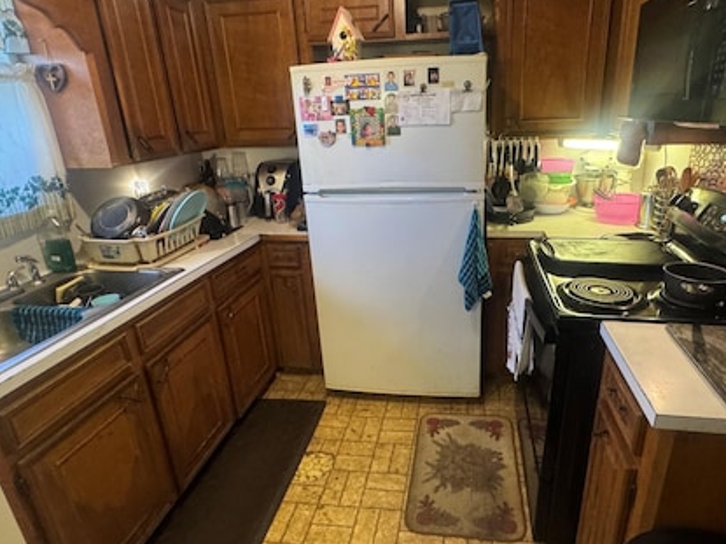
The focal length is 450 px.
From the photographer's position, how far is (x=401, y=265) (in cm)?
219

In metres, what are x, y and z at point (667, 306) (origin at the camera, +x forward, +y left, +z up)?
(1.25, -0.92, -0.10)

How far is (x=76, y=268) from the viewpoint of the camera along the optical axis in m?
2.03

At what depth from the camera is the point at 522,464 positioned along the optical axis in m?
1.95

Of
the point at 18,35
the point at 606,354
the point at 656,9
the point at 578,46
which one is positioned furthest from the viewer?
the point at 578,46

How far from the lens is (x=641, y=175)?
2.27 metres

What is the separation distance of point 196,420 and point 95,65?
1524 millimetres

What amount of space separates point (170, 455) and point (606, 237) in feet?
6.72

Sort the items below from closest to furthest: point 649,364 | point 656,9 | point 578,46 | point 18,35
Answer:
point 649,364, point 656,9, point 18,35, point 578,46

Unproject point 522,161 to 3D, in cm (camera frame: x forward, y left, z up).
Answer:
(254, -96, 65)

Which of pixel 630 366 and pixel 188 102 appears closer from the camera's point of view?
pixel 630 366

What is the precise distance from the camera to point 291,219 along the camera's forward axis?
269 centimetres

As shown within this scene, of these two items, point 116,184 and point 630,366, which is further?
point 116,184

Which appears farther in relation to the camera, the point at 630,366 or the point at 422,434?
the point at 422,434

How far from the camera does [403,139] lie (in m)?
1.99

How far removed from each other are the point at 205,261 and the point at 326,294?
62 centimetres

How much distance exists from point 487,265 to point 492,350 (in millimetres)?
582

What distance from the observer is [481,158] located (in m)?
1.95

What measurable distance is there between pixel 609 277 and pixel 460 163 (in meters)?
0.80

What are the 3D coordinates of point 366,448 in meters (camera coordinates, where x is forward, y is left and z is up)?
(2.16, -0.04, -0.85)

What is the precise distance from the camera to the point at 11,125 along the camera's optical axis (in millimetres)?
1853

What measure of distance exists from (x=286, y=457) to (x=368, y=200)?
1267 millimetres

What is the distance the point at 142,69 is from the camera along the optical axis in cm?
217
